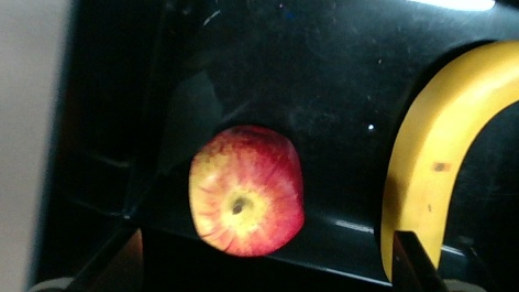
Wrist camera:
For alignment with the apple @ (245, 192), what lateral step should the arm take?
1.5 cm to the left to line up with the apple @ (245, 192).
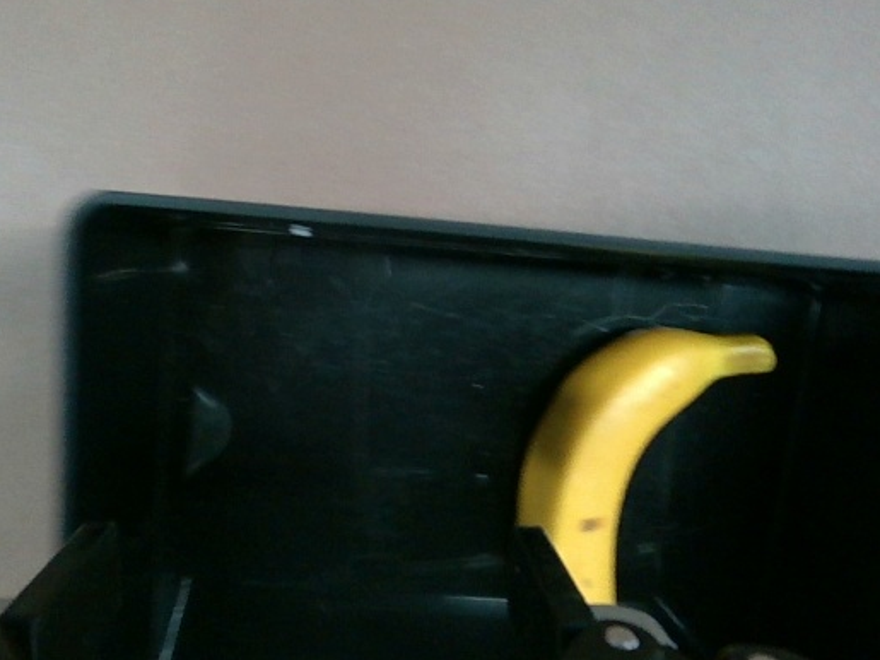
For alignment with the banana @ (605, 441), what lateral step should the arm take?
11.3 cm to the right to line up with the banana @ (605, 441).
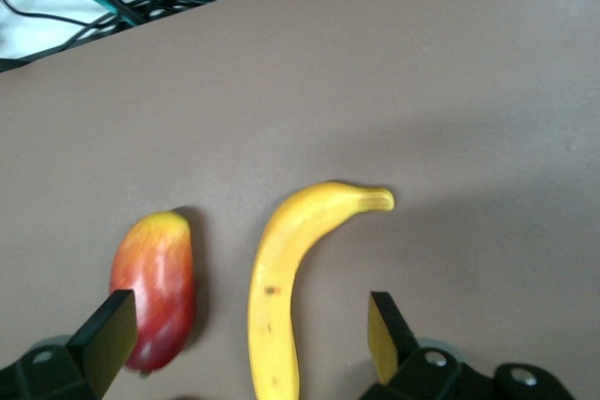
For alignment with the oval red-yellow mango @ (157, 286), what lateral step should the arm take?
7.5 cm to the left to line up with the oval red-yellow mango @ (157, 286).
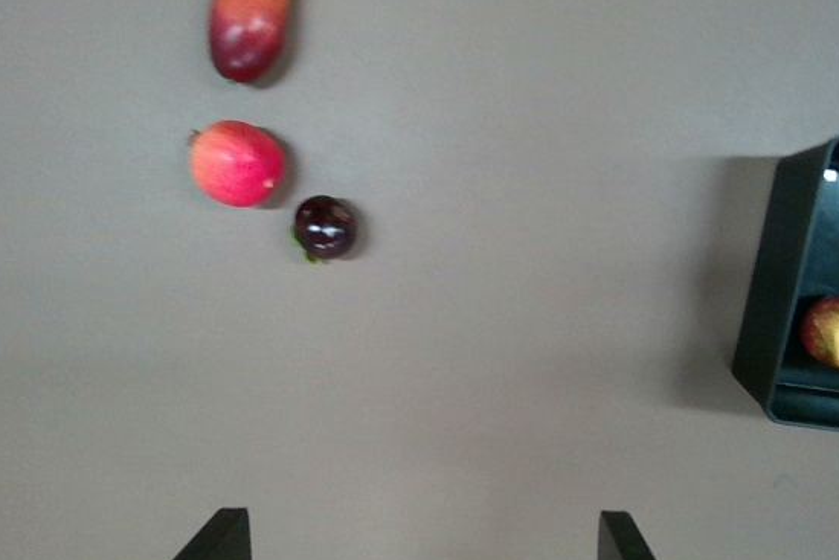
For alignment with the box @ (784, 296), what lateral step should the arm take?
28.5 cm to the right to line up with the box @ (784, 296).
